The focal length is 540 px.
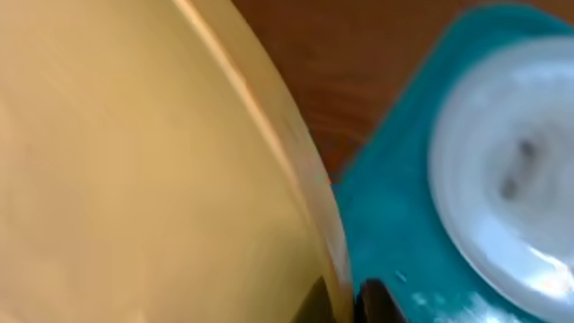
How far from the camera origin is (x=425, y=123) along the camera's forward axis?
0.361 meters

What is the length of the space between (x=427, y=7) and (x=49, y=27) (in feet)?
1.109

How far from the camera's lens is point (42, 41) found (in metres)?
0.107

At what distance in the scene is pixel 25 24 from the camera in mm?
107

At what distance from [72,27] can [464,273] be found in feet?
0.930

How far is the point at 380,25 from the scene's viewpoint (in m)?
0.394

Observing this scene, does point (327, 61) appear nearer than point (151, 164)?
No

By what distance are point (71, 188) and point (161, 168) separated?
0.085 ft

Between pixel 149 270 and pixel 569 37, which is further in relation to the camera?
pixel 569 37

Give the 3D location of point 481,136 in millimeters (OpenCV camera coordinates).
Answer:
(129, -16, 348)

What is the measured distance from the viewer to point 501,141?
34.5 centimetres

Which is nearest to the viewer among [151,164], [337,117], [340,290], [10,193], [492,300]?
[340,290]

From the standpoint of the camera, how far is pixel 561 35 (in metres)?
0.363

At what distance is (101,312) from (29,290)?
0.021 meters

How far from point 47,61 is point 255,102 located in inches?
2.02

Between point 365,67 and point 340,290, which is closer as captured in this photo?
point 340,290

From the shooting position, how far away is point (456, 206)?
337 mm

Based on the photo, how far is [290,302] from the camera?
10.4cm

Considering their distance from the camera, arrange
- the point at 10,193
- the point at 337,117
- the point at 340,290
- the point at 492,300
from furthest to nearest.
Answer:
1. the point at 337,117
2. the point at 492,300
3. the point at 10,193
4. the point at 340,290

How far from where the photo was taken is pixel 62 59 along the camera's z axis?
4.21 inches

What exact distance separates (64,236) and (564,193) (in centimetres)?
30.2

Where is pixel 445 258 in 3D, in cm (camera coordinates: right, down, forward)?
(9.8, 5.9, 33.1)

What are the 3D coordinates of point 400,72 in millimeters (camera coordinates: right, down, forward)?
(82, -63, 379)
